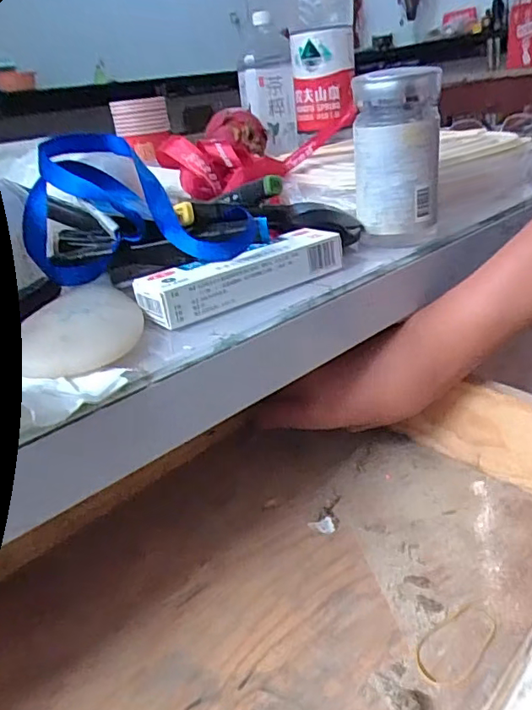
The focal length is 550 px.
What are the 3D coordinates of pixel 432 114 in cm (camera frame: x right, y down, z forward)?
(10.5, -15.1, 34.7)

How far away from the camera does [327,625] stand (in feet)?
1.04

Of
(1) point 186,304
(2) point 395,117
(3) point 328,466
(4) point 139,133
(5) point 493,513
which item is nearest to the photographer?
(1) point 186,304

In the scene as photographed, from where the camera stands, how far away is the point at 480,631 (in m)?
0.31

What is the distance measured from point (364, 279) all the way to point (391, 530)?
0.558ft

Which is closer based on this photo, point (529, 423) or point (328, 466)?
point (529, 423)

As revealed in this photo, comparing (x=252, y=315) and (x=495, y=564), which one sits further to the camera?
(x=495, y=564)

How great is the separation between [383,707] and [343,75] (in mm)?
672

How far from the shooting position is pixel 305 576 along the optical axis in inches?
13.62

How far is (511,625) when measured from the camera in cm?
30.9

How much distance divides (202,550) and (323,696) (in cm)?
12.2

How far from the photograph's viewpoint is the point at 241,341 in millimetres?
284

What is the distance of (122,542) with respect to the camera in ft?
1.25

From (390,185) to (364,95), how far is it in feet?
0.19

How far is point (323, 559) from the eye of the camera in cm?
35.6

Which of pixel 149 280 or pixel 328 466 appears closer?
pixel 149 280

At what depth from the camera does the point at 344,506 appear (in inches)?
15.47

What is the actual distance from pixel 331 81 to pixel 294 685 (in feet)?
2.18

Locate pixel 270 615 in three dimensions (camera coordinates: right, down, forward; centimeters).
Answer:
(0.3, 15.3, 32.3)

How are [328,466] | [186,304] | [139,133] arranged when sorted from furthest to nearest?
1. [139,133]
2. [328,466]
3. [186,304]

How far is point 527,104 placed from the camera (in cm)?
246.8

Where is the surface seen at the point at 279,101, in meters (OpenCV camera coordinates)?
(0.020, -0.370, 0.808)

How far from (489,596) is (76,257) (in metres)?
0.32
